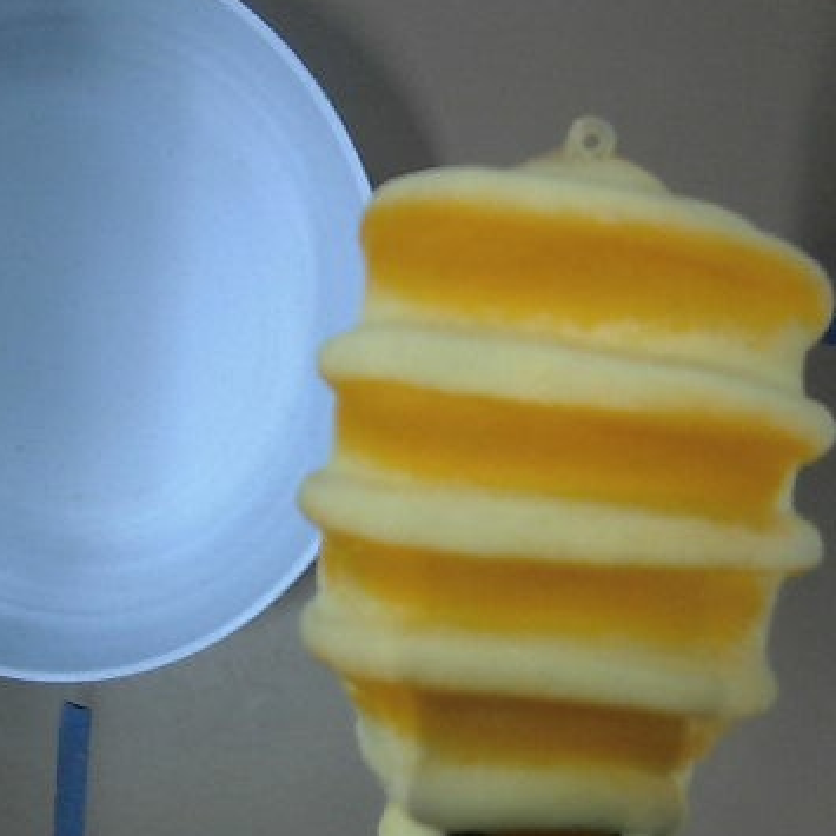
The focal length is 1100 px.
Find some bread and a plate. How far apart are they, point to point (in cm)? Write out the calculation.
Bread: at (573, 509), depth ≈ 12.4 cm
Plate: at (17, 300), depth ≈ 31.9 cm
Gap in the image plane ≈ 14.9 cm
Depth gap = 31.9 − 12.4 = 19.5 cm
Straight-line distance = √(gap in the image plane² + depth gap²) = √(14.9² + 19.5²) = 24.5 cm
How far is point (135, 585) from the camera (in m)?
0.325
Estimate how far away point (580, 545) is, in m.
0.123
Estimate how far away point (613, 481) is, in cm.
12.5
